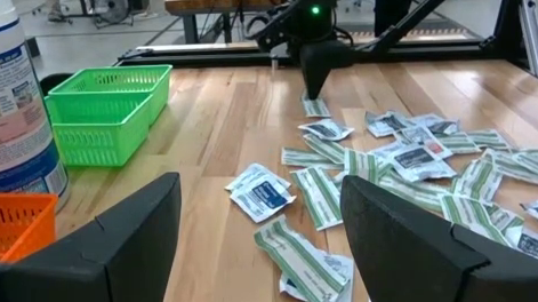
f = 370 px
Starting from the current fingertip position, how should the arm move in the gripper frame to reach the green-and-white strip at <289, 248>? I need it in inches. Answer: 1.4 inches right, 5.5 inches down, 6.2 inches forward.
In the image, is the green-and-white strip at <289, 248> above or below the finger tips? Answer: Below.
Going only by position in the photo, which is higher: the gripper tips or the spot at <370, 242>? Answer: The gripper tips.
